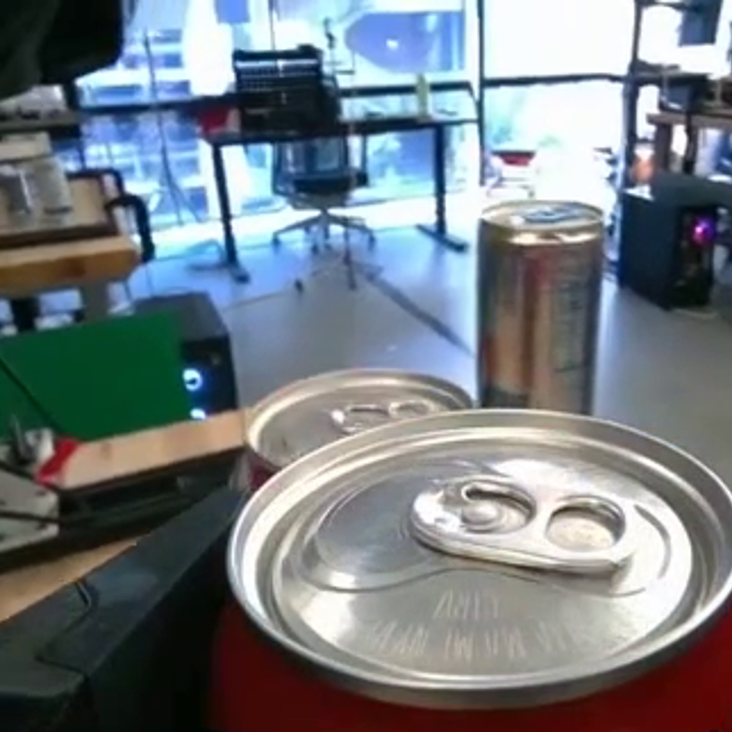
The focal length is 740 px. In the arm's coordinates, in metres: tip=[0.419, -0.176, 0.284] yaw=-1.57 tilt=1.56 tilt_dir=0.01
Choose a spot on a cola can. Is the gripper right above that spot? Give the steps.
Cola can: at (501, 651)
Where the gripper would land: (494, 527)
Offset right in the image ≈ -0.002 m
Offset up in the image ≈ -0.041 m
Image right, in the arm's axes = (cos(yaw), sin(yaw)) = (cos(-1.57), sin(-1.57)) = (0.001, -1.000)
Image up, in the arm's axes = (-sin(yaw), cos(yaw)) = (1.000, 0.001)
Move = offset right · image right + offset up · image up = -0.002 · (0.001, -1.000) + (-0.041) · (1.000, 0.001) = (-0.041, 0.002) m
New position = tip + move = (0.419, -0.176) + (-0.041, 0.002) = (0.378, -0.174) m
Distance to move = √((-0.041)² + 0.002²) = 0.041 m
Lined up (within 0.02 m)? 0.041 ≥ 0.02, so no
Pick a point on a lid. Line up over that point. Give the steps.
Lid: at (489, 553)
Where the gripper would land: (494, 527)
Offset right in the image ≈ -0.002 m
Offset up in the image ≈ -0.029 m
Image right, in the arm's axes = (cos(yaw), sin(yaw)) = (cos(-1.57), sin(-1.57)) = (0.001, -1.000)
Image up, in the arm's axes = (-sin(yaw), cos(yaw)) = (1.000, 0.001)
Move = offset right · image right + offset up · image up = -0.002 · (0.001, -1.000) + (-0.029) · (1.000, 0.001) = (-0.029, 0.002) m
New position = tip + move = (0.419, -0.176) + (-0.029, 0.002) = (0.390, -0.174) m
Distance to move = √((-0.029)² + 0.002²) = 0.029 m
Lined up already (within 0.02 m)? 0.029 ≥ 0.02, so no
